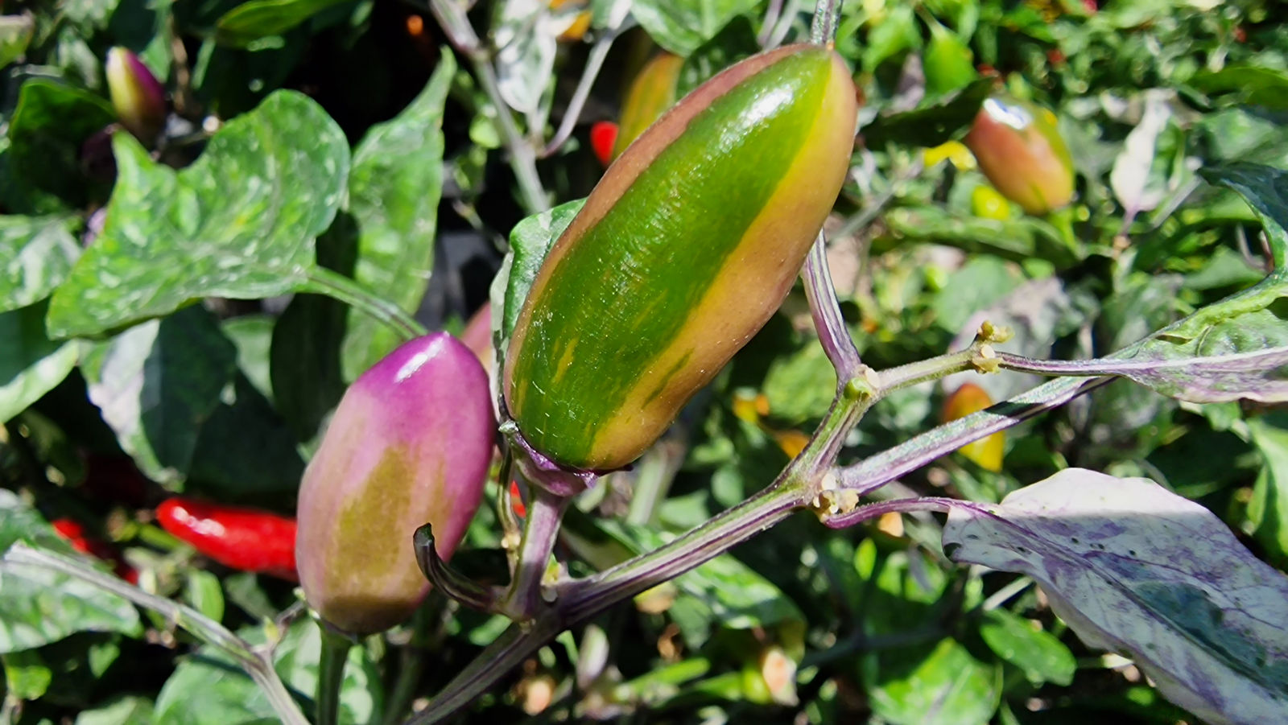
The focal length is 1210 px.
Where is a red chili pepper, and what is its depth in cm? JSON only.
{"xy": [233, 534], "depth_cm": 18.5}
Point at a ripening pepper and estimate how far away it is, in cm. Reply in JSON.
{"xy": [680, 257], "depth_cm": 9.0}
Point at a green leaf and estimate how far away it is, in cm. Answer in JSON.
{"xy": [396, 216], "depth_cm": 17.0}
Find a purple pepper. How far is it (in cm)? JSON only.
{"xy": [394, 482], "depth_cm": 11.4}
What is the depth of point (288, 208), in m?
0.152
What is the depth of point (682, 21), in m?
0.190
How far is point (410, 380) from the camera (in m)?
0.114
